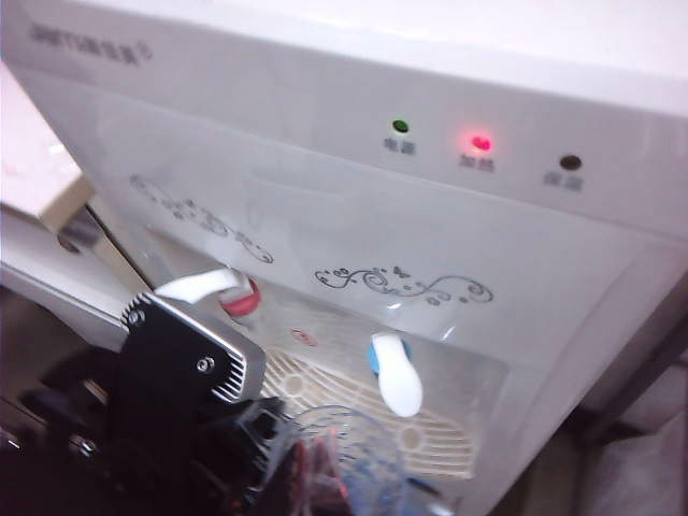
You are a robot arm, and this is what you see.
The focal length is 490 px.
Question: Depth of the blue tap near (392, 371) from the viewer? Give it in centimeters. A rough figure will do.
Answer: Approximately 25cm

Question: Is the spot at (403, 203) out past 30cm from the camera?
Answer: No

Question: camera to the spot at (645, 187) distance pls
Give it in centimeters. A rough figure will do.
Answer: Approximately 13cm

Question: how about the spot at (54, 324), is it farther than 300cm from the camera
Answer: No

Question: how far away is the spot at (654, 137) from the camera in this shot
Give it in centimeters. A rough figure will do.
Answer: Approximately 11cm

